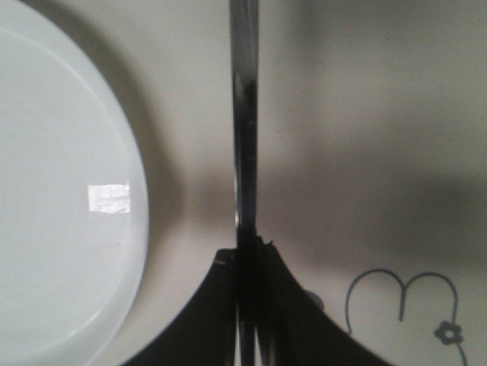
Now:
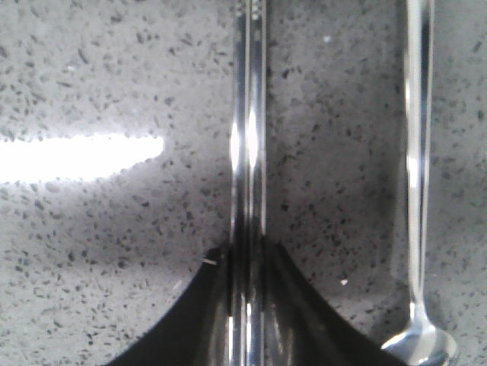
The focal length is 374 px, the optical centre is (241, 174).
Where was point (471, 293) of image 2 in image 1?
out of view
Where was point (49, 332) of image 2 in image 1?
out of view
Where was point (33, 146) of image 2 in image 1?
out of view
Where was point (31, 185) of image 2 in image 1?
out of view
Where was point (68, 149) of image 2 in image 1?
out of view
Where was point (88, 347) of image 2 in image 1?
out of view
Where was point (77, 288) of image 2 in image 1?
out of view
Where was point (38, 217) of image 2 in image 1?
out of view
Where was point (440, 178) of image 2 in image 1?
out of view
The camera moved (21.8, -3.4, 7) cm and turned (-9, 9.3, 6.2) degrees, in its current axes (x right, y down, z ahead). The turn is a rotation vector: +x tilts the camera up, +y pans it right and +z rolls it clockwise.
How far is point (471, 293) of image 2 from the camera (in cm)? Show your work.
Match in image 1: out of view, so can't triangulate
Depth by eye ≈ 13.7 cm
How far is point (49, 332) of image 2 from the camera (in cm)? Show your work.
Match in image 1: out of view, so can't triangulate
Depth by eye ≈ 12.6 cm
